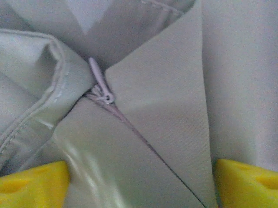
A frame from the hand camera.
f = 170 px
the surface at [116, 51] distance from viewpoint - 101 millimeters.
the surface at [116, 51] to the surface at [146, 24] dist - 24 millimeters.
measured depth of the surface at [97, 163] - 89 millimeters.
the surface at [146, 24] camera distance - 100 millimeters.
the surface at [130, 130] observed depth - 93 millimeters.
